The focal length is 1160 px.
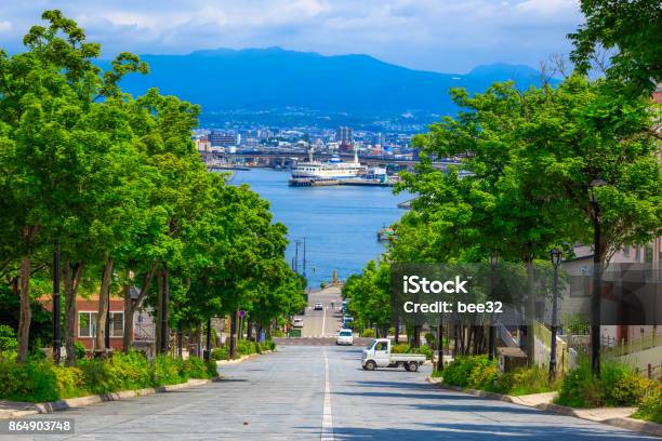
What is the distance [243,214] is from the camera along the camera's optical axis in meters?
68.1

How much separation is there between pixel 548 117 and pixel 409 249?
123 feet

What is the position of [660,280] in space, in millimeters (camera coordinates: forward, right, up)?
(66688, 18953, -3454)

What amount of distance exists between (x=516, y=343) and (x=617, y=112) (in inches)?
2020

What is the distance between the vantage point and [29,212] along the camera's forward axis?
31.1 meters

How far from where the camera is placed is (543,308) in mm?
69500

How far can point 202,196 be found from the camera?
50125 millimetres

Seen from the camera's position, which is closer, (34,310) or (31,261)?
(31,261)

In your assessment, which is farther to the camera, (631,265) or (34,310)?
(631,265)

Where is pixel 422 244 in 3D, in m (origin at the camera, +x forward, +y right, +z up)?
(66.94, 5.28, -1.41)

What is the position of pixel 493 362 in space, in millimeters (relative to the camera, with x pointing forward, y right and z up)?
(47125, 6620, -5784)

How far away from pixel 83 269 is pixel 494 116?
1744 cm

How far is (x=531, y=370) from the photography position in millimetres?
41062

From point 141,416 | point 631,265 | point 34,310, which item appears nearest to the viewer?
point 141,416

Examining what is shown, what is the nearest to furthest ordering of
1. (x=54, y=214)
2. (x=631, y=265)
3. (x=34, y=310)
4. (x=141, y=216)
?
(x=54, y=214) < (x=141, y=216) < (x=34, y=310) < (x=631, y=265)

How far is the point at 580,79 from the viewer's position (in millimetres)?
41031

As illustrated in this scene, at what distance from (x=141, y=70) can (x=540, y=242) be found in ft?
54.1

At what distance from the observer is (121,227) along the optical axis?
33.7 m

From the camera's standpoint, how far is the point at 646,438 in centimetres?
2217

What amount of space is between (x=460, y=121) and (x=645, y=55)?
98.3 feet

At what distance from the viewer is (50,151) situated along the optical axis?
30.5 metres

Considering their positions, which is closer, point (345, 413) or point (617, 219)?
point (345, 413)

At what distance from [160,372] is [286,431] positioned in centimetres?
2602
